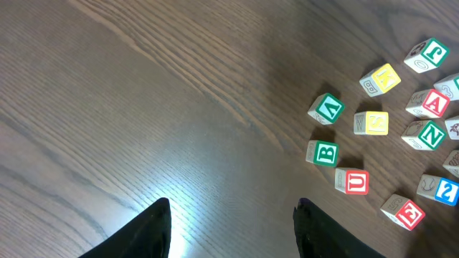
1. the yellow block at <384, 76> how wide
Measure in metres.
0.029 metres
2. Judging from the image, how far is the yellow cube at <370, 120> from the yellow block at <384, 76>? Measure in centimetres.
6.2 centimetres
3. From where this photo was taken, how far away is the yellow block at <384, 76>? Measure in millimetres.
303 millimetres
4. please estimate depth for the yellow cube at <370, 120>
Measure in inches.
11.9 inches
